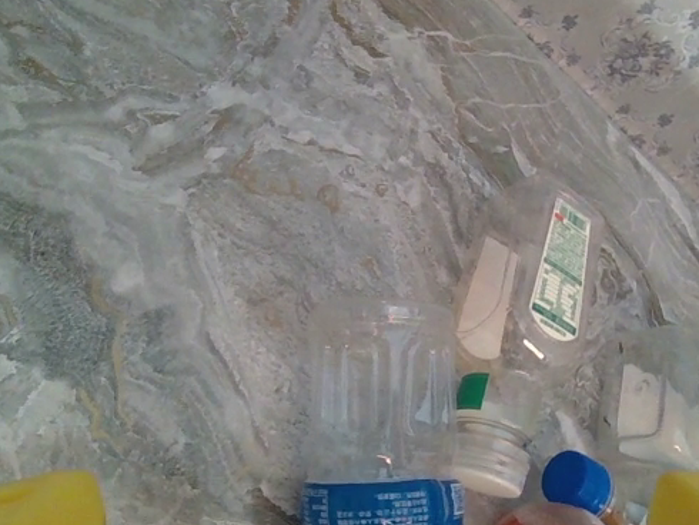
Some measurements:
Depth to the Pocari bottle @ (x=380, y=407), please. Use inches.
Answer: It's roughly 8.4 in from the lens.
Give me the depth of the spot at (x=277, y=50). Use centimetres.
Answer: Approximately 31.1 cm.
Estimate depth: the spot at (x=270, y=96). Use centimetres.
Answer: Looks like 30.0 cm.
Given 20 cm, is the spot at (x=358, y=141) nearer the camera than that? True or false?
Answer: False.
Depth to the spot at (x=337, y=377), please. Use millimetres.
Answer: It's roughly 219 mm from the lens.
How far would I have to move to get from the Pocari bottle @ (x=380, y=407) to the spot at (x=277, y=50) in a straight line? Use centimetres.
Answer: They're about 20.3 cm apart.
